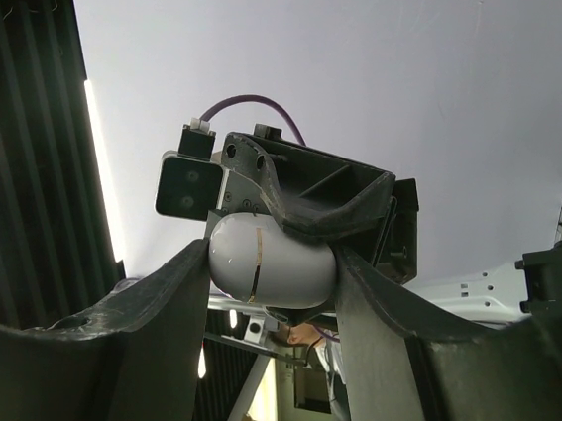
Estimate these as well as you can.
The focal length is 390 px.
Looking at this photo, is the spot at 263,39 or the spot at 72,21 farther from where the picture was taken?
the spot at 72,21
Looking at this photo, is the spot at 54,196 or the spot at 177,325 farther from where the picture was taken?
the spot at 54,196
Looking at this photo, is the spot at 42,144 or the spot at 420,403 farther from where the picture was taken?
the spot at 42,144
How far off is the spot at 162,404 from whoever took this picture? Round it. Write numbers in words.
nine centimetres
dist the spot at 54,196 to the spot at 263,39? Round it. Write numbers in words.
one hundred sixty centimetres
